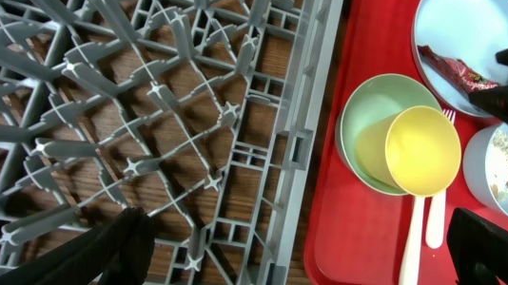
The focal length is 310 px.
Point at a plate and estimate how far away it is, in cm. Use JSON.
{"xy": [470, 24], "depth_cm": 40.3}
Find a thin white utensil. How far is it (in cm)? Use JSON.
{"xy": [435, 229], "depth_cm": 34.6}
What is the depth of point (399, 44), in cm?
37.1
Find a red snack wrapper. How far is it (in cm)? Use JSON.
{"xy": [456, 71], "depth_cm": 37.0}
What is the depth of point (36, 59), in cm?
25.8
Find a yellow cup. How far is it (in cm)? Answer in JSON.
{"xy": [409, 145], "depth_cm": 32.0}
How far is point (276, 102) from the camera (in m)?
0.31
